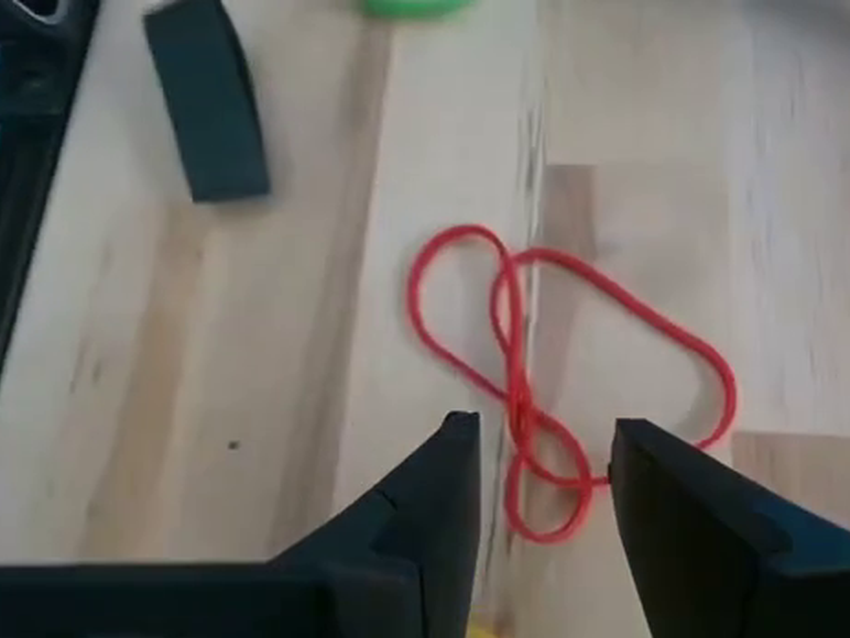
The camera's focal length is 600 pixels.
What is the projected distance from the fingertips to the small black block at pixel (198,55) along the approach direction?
0.067 m.

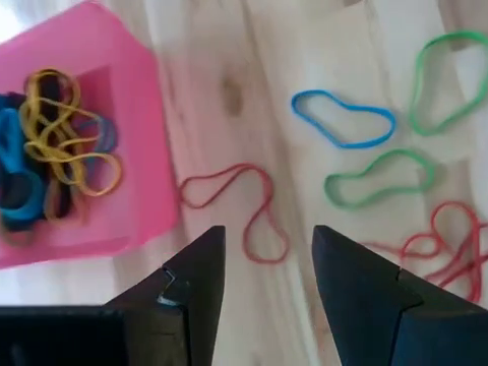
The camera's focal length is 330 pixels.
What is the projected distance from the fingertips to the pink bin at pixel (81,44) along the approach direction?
0.210 m.

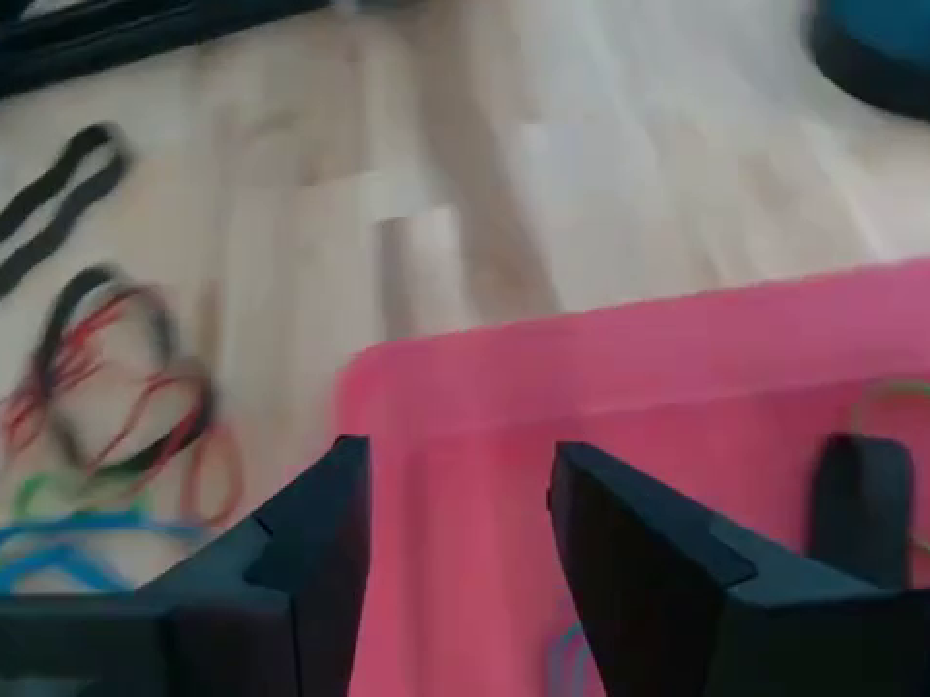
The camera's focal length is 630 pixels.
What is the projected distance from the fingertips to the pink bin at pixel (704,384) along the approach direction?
0.135 m.

